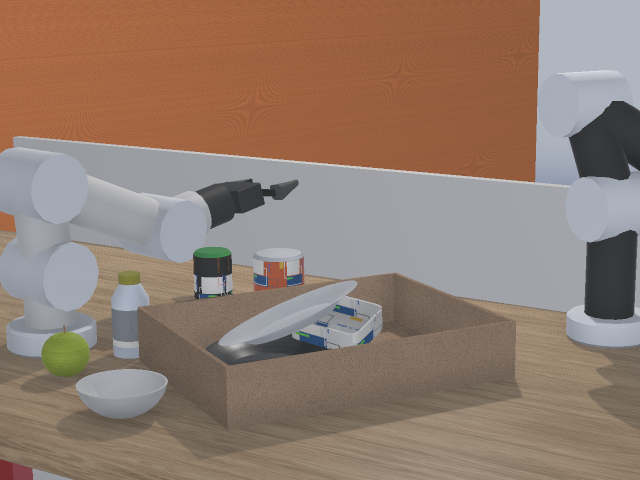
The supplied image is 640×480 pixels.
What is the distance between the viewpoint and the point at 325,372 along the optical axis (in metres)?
1.515

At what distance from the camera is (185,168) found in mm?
2414

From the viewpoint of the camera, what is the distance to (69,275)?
1.740 meters

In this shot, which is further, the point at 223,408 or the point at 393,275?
the point at 393,275

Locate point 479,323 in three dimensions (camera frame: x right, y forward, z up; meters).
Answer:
(0.211, 1.697, -0.110)

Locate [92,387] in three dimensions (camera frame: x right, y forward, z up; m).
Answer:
(-0.275, 1.551, -0.178)

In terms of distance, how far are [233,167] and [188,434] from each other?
0.962m

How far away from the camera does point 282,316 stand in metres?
1.709

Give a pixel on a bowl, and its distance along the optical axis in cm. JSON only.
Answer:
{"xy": [122, 388], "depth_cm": 156.9}

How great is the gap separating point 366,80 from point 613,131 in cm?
417.4

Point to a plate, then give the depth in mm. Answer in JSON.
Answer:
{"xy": [289, 315], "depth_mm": 1704}

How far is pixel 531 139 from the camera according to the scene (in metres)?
6.857

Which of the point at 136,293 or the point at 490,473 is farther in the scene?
the point at 136,293

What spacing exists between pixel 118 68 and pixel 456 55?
6.638 feet

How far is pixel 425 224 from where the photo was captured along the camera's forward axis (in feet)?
7.072

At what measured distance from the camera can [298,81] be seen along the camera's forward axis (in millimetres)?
5602

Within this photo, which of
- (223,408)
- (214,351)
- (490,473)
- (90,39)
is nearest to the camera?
(490,473)

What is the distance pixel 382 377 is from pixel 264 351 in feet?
0.782

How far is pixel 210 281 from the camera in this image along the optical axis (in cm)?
176.0
